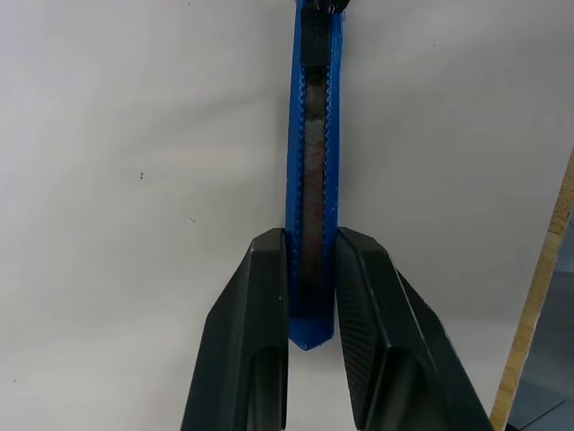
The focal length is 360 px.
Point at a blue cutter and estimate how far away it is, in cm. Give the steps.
Location: (313, 180)
Edge pixels: (287, 173), (338, 176)
Size in pixels = √((338 - 287)² + (176 - 173)²) = 51 px
Physical size ≈ 1.4 cm
Depth = focal length · physical size / size in pixels = 360 · 1.4 / 51 = 9.9 cm
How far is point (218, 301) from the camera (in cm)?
6.9
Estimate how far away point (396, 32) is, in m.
0.10
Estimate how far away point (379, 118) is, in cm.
10.0
